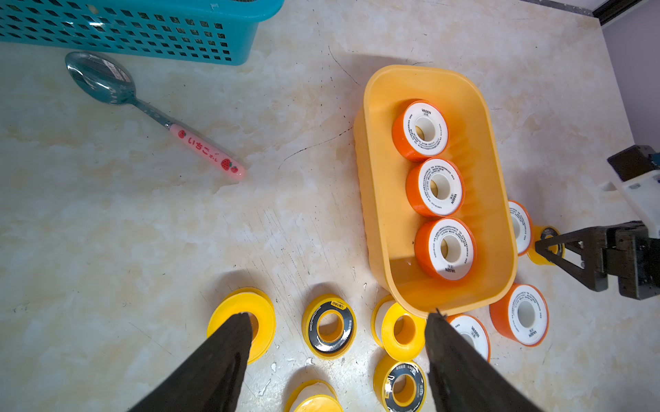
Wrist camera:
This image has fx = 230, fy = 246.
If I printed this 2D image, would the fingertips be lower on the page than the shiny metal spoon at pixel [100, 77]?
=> Yes.
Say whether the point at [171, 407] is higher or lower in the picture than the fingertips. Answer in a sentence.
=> The point at [171, 407] is lower in the picture.
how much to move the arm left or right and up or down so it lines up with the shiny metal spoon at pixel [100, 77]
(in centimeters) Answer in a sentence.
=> The gripper is lined up with the shiny metal spoon at pixel [100, 77] once it moves 21.1 cm to the left and 8.7 cm up.
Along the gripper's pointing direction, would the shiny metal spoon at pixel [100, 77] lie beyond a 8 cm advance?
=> Yes.
